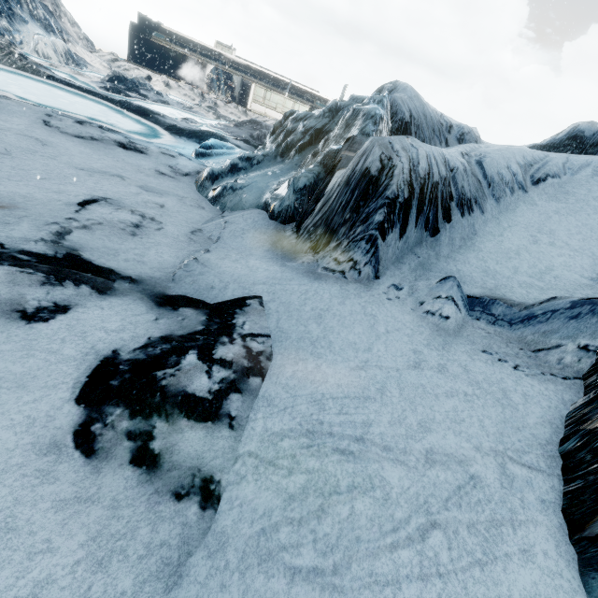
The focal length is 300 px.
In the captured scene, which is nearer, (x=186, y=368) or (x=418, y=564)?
(x=418, y=564)

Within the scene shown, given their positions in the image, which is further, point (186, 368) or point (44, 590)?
point (186, 368)

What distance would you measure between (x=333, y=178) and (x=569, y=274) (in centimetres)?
466

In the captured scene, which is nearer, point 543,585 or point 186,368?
point 543,585

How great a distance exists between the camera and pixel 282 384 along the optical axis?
349 cm

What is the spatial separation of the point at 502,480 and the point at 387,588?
4.36ft

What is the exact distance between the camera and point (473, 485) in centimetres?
257

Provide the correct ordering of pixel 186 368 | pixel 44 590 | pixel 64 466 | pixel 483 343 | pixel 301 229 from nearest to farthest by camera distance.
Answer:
pixel 44 590
pixel 64 466
pixel 186 368
pixel 483 343
pixel 301 229

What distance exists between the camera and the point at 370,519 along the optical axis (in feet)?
7.86

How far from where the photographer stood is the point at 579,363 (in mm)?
3443

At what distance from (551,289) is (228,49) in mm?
47747

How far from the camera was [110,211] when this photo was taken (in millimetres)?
6301

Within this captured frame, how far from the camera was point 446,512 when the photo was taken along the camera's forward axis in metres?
2.42

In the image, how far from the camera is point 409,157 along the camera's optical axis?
550 centimetres

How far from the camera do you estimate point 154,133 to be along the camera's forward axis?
608 inches

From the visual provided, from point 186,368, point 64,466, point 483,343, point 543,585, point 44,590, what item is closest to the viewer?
point 44,590

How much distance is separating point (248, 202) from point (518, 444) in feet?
25.9

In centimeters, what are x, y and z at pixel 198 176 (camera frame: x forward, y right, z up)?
(1044, -351, 429)

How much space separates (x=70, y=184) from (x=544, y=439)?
31.4 feet

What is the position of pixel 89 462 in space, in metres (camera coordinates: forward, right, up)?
(2.49, -1.74, -1.36)

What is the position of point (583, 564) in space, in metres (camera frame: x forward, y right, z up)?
(2.10, 2.00, -1.87)

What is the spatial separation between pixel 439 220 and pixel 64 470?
649cm

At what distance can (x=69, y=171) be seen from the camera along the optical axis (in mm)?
7574
